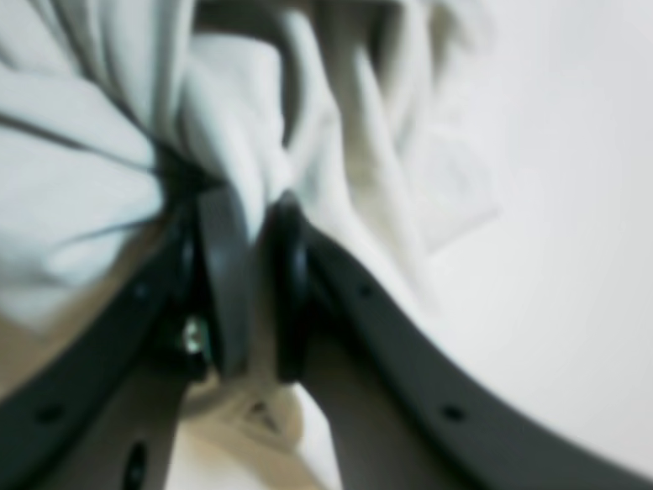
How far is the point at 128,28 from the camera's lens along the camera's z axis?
0.107m

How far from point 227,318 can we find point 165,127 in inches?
2.13

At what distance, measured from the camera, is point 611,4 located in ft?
0.600

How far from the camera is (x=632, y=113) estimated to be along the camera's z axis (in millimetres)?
208

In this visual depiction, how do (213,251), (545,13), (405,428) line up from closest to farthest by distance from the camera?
(405,428) < (213,251) < (545,13)

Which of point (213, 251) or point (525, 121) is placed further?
point (525, 121)

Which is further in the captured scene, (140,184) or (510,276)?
(510,276)

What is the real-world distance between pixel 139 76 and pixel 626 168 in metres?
0.205

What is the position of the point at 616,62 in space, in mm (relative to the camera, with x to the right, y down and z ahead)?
(108, -69, 194)

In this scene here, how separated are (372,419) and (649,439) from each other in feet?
1.118

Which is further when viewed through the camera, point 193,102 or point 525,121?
point 525,121

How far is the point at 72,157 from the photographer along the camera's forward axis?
0.364 ft

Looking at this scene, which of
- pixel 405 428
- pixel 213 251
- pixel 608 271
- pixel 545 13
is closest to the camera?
pixel 405 428

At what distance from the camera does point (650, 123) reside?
21.5 cm

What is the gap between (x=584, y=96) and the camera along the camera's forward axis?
19.4 cm

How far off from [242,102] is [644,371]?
0.288 m

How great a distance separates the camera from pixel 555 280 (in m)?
0.228

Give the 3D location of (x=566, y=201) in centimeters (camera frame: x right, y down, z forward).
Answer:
(9.8, -1.8, 21.1)

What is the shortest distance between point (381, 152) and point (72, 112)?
8.5 centimetres

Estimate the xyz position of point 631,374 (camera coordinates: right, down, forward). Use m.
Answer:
(0.170, 0.074, 0.287)

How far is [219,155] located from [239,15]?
3.9 cm

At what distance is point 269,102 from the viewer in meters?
0.123

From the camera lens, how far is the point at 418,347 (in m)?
0.072
